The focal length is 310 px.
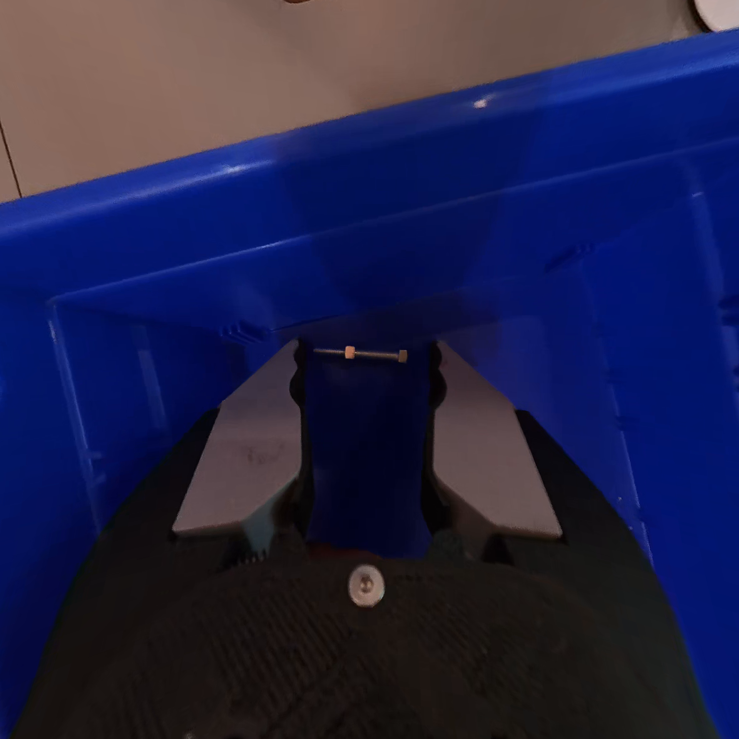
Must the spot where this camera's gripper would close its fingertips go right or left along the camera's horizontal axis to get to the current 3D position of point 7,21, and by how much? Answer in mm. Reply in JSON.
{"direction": "left", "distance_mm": 183}

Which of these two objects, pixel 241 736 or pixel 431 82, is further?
pixel 431 82

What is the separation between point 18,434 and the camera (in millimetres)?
68

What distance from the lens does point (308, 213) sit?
72 millimetres

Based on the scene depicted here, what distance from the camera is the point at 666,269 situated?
118 mm

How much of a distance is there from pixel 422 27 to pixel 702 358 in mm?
198

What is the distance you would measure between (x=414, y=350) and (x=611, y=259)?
0.096m

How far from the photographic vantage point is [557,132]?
0.064 meters

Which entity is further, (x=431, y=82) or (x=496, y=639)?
(x=431, y=82)

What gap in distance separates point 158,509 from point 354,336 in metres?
0.108

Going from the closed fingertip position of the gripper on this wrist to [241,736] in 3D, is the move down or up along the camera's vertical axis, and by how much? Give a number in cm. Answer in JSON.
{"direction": "down", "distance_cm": 5.8}

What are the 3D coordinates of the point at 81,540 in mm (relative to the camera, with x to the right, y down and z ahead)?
(-70, 41, 75)

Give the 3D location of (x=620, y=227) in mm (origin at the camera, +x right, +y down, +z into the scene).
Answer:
(100, -57, 123)

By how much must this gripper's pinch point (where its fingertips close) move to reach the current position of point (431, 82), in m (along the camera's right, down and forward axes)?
(0.032, -0.131, 0.005)

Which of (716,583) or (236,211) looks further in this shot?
(716,583)

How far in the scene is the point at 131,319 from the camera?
10.2cm

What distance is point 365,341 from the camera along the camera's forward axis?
155 millimetres

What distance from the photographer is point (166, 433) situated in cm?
10.6

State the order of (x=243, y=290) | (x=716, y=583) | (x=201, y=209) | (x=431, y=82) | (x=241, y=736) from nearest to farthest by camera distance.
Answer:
(x=241, y=736), (x=201, y=209), (x=243, y=290), (x=716, y=583), (x=431, y=82)

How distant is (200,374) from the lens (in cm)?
12.9

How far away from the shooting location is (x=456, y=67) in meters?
0.157

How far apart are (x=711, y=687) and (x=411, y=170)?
0.244 m

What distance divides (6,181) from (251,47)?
5.58 inches

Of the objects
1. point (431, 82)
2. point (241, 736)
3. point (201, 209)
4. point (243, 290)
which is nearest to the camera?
point (241, 736)

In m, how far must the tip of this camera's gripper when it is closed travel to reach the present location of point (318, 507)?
0.088

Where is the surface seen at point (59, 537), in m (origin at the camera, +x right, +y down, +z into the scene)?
(-0.071, 0.038, 0.071)

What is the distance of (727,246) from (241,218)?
0.146 m
